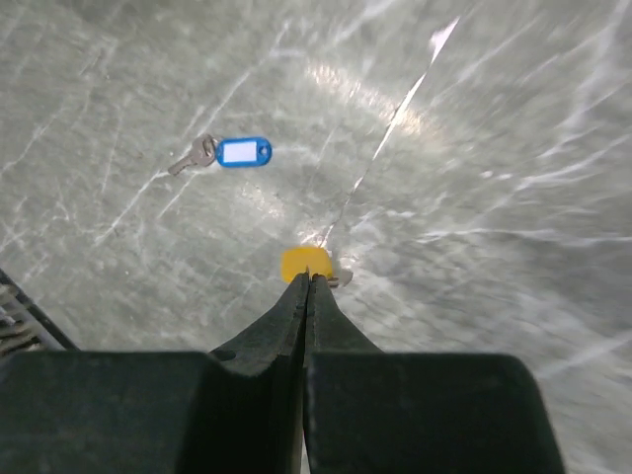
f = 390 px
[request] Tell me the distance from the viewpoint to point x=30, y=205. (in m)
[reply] 0.413 m
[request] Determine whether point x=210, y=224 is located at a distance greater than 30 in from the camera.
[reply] No
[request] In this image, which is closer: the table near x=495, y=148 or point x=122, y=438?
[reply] Point x=122, y=438
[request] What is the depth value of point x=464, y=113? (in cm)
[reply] 24.5 cm
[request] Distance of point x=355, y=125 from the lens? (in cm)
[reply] 27.1 cm
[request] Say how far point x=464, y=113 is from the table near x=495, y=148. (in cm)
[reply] 3.0 cm
